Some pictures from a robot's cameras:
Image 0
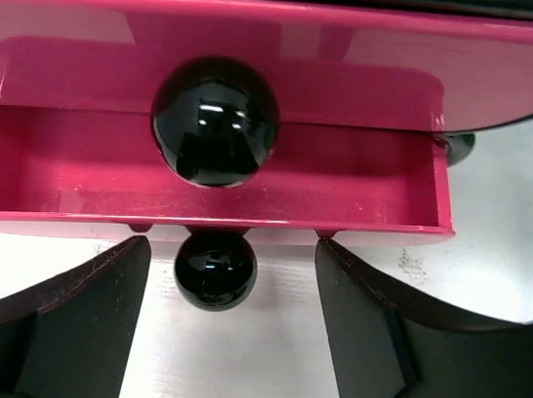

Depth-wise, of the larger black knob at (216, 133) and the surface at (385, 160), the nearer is the larger black knob at (216, 133).
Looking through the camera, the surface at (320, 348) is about 22.5 cm away.
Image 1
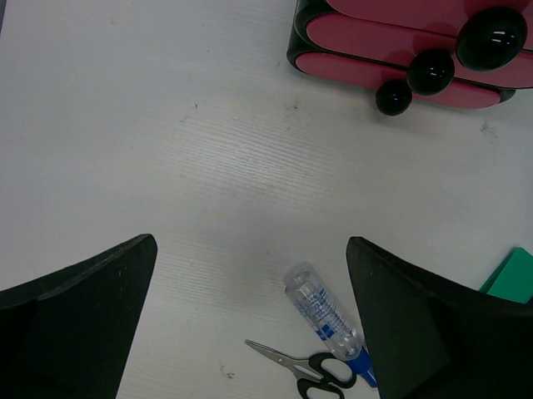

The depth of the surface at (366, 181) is 32.0 cm.
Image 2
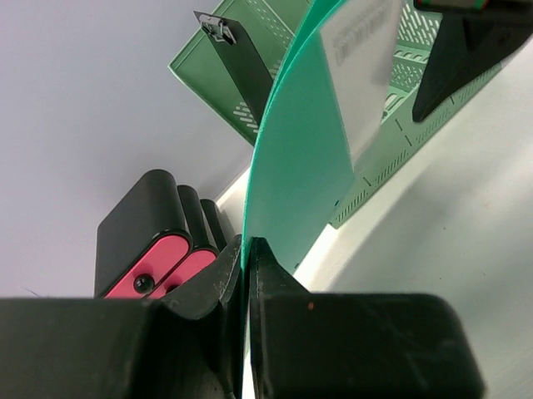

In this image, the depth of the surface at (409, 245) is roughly 41.1 cm.
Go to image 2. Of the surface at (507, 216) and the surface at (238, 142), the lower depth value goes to the surface at (507, 216).
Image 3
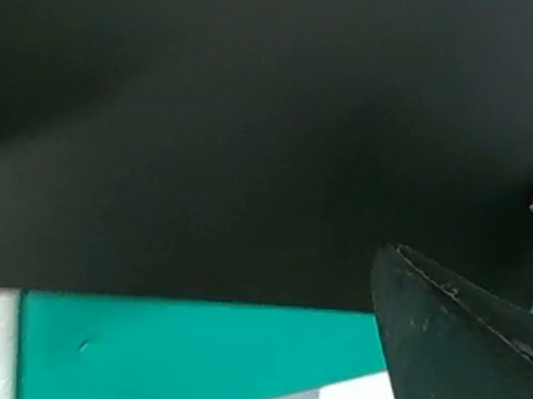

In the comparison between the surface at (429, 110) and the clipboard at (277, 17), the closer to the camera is the clipboard at (277, 17).
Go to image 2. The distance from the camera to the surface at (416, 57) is 55.9 cm.
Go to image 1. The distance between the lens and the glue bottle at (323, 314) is 29.9 cm.
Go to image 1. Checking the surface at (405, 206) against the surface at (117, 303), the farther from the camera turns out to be the surface at (405, 206).
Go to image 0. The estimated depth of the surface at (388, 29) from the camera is 7.3 cm.
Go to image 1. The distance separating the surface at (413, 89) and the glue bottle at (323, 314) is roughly 20.2 cm.
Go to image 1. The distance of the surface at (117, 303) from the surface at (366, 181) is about 26.5 cm.
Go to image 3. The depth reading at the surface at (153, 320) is 24.9 cm.
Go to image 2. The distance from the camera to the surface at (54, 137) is 58.4 cm.
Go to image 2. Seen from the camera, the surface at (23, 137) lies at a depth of 56.7 cm.
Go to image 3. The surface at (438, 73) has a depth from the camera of 28.6 cm.
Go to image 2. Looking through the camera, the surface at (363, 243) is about 45.4 cm away.
